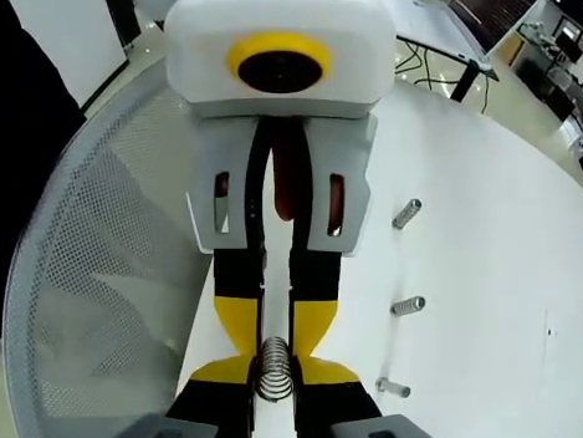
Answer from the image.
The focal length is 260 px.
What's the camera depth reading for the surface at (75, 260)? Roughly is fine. Depth: 7 in.
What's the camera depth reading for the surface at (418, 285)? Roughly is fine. Depth: 11 in.
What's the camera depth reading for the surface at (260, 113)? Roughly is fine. Depth: 4 in.
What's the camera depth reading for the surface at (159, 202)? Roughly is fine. Depth: 11 in.
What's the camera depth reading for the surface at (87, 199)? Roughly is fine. Depth: 7 in.
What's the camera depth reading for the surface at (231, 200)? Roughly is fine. Depth: 4 in.
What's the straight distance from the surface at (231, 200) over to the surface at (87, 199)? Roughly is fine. Just about 7 in.
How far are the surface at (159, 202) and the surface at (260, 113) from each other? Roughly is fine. I get 9 in.
